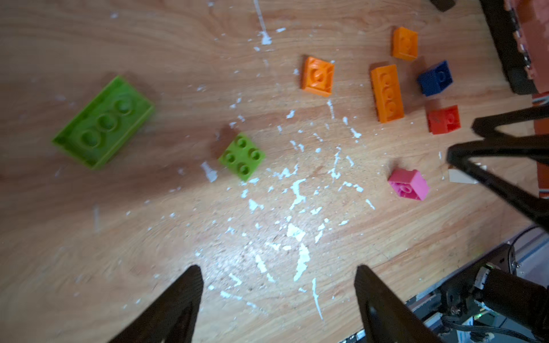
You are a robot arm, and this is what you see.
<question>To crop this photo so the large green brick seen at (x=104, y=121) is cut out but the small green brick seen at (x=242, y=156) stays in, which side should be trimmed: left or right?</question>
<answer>left</answer>
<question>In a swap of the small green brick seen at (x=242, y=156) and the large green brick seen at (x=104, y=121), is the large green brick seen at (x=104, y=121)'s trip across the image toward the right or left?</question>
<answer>right</answer>
